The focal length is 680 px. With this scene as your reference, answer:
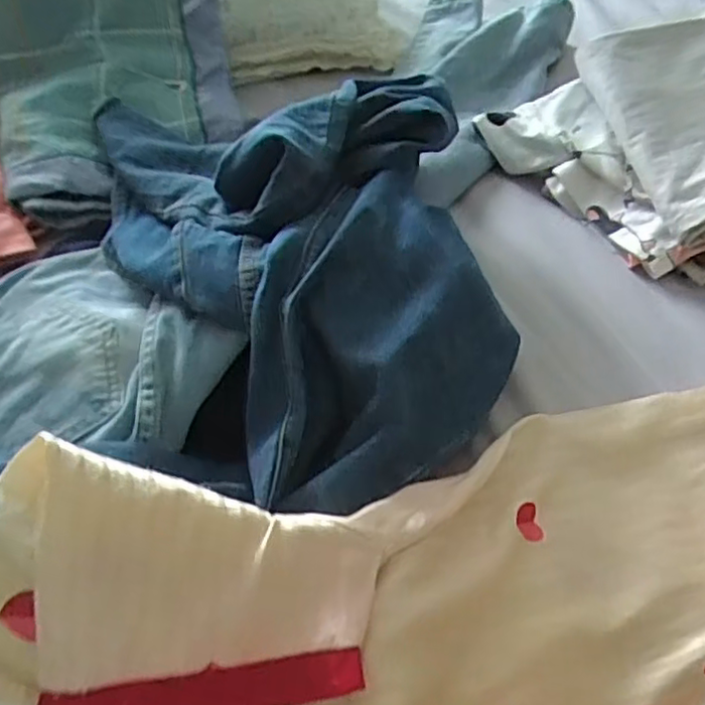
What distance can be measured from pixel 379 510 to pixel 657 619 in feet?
0.582

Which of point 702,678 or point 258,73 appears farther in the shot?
point 258,73

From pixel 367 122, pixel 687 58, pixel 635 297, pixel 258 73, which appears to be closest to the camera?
pixel 367 122

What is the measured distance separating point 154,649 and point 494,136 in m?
0.572

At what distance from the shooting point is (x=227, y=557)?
34.7 centimetres

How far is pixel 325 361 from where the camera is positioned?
0.405m

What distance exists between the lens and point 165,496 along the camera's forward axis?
0.352m

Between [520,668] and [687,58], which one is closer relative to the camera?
[520,668]

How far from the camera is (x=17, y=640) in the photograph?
331mm

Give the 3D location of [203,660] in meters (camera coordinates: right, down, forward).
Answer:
(-0.074, 0.153, 0.337)

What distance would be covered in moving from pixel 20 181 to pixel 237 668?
18.55 inches

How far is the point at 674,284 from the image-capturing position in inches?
22.81

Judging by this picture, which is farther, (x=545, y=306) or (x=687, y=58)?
(x=687, y=58)

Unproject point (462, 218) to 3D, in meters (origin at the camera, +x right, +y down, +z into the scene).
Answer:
(0.101, -0.123, 0.618)

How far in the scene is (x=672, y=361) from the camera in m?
0.547

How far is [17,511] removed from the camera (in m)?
0.324

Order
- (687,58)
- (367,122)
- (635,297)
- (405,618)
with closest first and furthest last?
(405,618) < (367,122) < (635,297) < (687,58)

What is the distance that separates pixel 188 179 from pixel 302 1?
40.4 cm

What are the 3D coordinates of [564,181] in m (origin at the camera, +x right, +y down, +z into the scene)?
(0.204, -0.164, 0.649)

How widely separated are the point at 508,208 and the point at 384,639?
0.425 metres

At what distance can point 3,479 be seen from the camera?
329 millimetres

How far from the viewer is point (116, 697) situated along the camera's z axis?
31.9 centimetres

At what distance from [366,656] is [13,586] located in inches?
7.04
